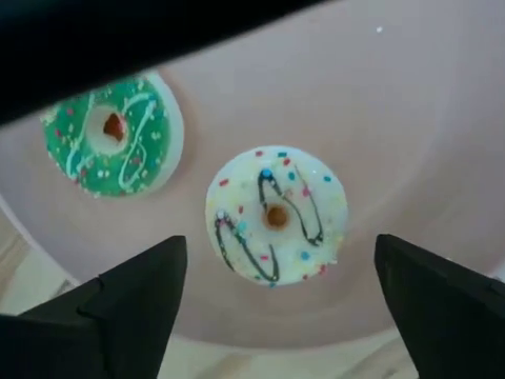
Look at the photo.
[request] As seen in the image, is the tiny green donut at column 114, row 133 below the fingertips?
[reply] No.
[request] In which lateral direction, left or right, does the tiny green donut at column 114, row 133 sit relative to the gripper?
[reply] Going by the photo, left.
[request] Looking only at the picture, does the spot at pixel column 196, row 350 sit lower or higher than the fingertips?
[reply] In the picture, the spot at pixel column 196, row 350 appears lower than the fingertips.
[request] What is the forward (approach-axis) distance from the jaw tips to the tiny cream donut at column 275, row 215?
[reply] Looks like 0.6 centimeters.
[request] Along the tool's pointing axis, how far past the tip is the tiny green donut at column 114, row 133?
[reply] Looks like 2.2 centimeters.
